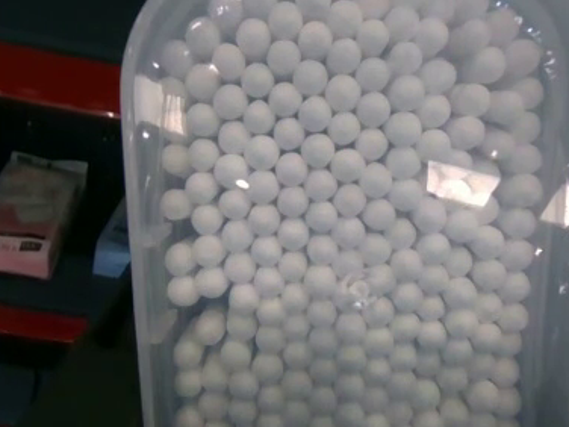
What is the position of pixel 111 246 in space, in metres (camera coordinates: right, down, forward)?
(-0.238, 0.045, 0.686)

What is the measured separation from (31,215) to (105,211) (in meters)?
0.106

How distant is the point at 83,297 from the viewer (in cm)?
68.0

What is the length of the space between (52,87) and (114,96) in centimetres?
4.4

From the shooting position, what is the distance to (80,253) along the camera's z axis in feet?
2.376

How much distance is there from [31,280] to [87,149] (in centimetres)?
24.7

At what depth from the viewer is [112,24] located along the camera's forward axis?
0.381 m

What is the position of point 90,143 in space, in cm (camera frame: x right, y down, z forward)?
(-31.9, -11.5, 82.1)

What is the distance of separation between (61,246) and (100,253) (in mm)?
80

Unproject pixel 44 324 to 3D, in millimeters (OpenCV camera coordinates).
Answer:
(-317, 147, 657)

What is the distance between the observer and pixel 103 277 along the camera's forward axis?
0.701m

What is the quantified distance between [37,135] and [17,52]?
51.0 cm

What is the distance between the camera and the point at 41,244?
2.237ft

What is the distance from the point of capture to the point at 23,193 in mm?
739

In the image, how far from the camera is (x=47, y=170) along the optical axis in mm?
782

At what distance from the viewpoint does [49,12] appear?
37.5 cm

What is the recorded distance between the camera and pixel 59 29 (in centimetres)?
36.1
